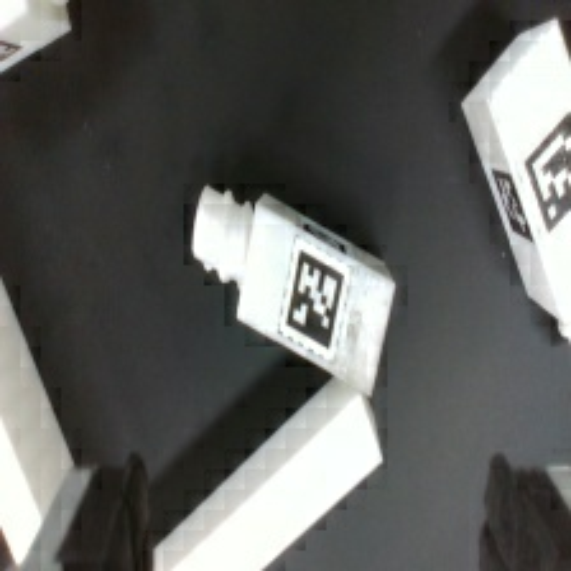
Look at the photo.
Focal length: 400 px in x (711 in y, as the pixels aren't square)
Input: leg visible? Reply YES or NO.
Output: YES
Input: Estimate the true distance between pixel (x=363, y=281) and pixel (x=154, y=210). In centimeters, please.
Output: approx. 10.7 cm
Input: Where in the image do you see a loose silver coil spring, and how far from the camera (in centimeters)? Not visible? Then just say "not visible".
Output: not visible
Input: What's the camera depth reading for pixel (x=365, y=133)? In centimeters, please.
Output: approx. 19.4 cm
